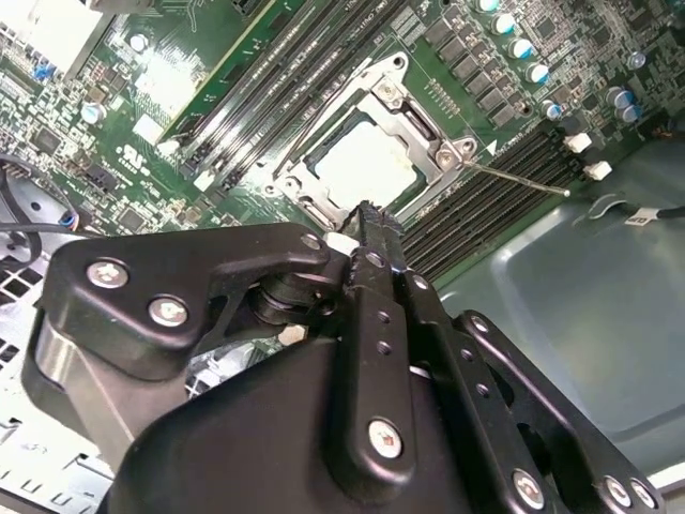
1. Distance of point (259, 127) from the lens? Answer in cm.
21.8 centimetres
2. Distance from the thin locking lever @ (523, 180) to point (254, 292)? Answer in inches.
7.0 inches
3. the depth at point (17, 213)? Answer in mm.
240 millimetres
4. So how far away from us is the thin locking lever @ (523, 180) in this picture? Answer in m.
0.228 metres
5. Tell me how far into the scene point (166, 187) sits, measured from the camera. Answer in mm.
239 millimetres
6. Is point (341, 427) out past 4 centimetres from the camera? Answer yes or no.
yes
